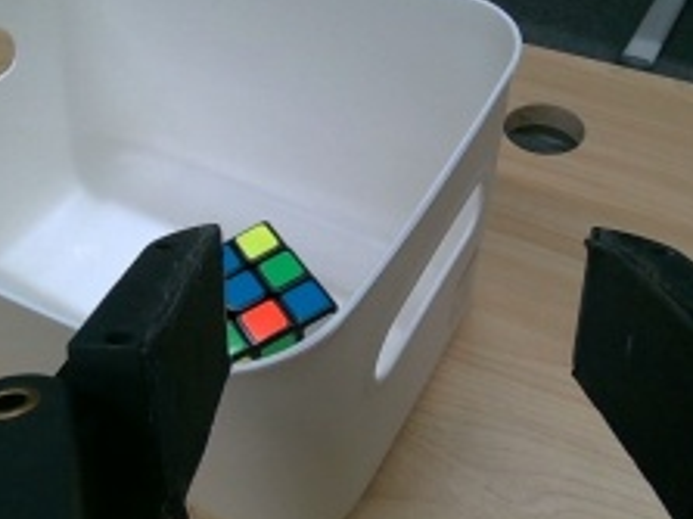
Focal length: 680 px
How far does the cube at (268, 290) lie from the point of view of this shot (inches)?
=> The distance from the camera to the cube at (268, 290) is 10.8in.
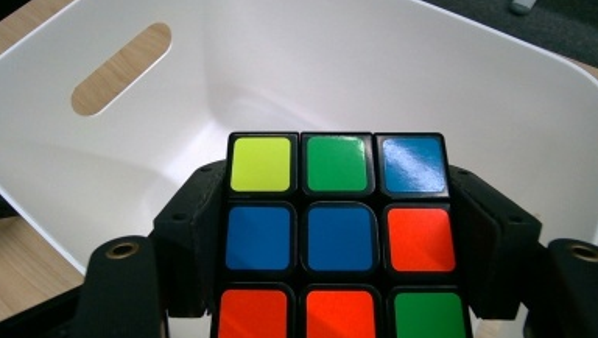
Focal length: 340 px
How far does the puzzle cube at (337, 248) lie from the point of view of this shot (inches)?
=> The distance from the camera to the puzzle cube at (337, 248) is 3.2in.
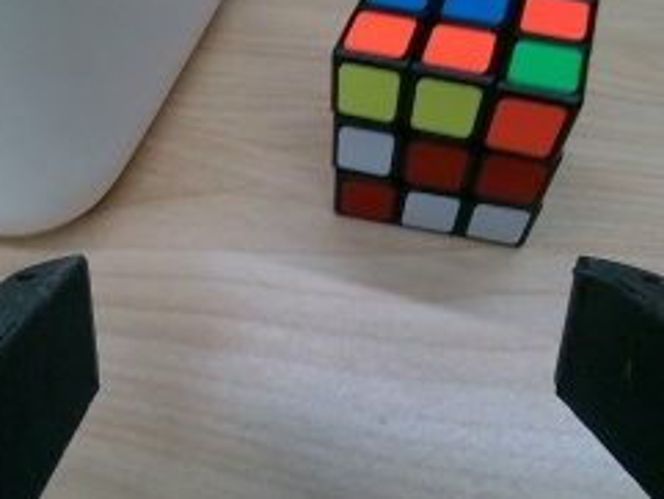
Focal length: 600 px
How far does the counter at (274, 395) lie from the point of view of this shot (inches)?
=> The distance from the camera to the counter at (274, 395) is 6.0in.
